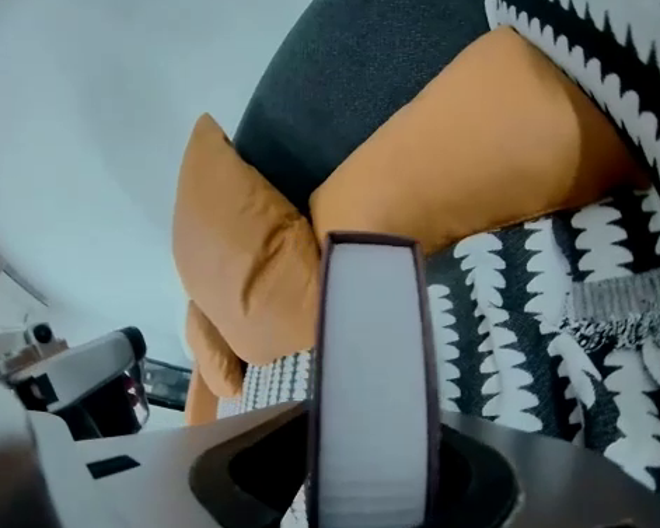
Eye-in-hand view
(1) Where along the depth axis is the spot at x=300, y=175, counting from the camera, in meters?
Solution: ~0.317 m
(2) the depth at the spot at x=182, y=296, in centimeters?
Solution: ~86.1 cm
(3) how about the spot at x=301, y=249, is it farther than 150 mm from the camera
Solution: Yes
